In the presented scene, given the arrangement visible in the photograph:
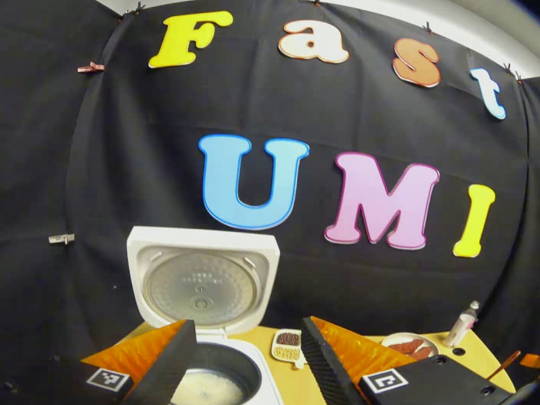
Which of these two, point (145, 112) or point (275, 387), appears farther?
point (145, 112)

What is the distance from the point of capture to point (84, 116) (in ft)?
2.201

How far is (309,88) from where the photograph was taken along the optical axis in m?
0.686

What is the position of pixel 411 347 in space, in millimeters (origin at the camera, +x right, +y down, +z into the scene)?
(459, 499, 546)

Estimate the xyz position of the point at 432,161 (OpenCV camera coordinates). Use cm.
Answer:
(52.2, -15.1, 65.6)

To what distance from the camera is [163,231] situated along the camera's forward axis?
1.100 feet

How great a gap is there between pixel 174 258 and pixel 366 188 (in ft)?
1.889

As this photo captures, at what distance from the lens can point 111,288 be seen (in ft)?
2.505

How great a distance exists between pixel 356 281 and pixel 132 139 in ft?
2.999

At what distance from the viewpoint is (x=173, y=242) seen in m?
0.326

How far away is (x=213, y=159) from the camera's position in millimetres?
734

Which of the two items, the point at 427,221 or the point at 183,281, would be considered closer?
the point at 183,281

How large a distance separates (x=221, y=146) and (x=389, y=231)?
597mm

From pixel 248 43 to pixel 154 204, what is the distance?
70.4 centimetres

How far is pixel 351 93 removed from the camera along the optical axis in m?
0.674

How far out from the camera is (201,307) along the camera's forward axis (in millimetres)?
396

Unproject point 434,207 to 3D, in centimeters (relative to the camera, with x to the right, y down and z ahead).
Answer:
(53.8, 1.1, 67.4)

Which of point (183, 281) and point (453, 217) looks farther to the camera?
point (453, 217)

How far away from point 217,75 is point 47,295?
1061mm

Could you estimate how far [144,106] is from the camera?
722 mm

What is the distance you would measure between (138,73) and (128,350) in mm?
967
